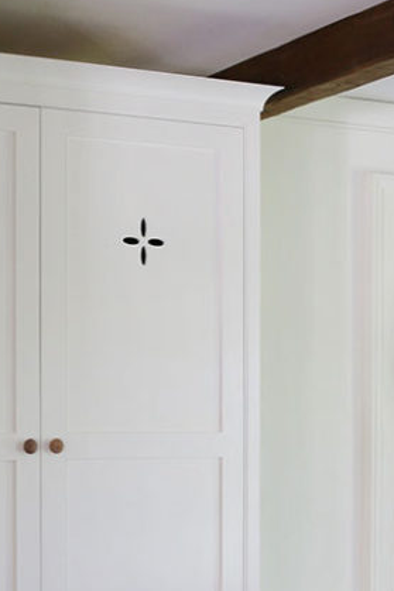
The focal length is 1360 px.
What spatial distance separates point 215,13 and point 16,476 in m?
1.23

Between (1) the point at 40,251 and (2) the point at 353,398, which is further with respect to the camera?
(2) the point at 353,398

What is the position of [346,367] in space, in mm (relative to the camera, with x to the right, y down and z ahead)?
(462, 225, 4270)

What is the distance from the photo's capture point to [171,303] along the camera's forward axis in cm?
342

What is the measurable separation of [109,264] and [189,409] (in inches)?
16.4

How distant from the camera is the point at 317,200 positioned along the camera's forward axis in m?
4.24

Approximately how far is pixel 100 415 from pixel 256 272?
0.59 m

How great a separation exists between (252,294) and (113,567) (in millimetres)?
793

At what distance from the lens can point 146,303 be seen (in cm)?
338

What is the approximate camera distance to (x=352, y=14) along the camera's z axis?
3501mm

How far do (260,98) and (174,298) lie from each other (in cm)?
59

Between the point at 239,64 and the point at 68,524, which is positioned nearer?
the point at 68,524

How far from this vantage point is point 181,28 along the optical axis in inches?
140

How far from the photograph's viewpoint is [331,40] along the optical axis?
3.59 metres

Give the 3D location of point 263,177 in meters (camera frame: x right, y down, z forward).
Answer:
(0.19, -0.35, 4.16)

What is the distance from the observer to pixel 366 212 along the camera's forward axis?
14.2 feet

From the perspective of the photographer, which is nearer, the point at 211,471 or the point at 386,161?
the point at 211,471

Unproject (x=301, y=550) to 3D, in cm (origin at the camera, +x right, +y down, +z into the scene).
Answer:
(32, 77, 412)

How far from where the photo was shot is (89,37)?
3618 millimetres

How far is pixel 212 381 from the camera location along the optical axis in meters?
3.46

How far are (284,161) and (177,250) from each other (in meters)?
0.87
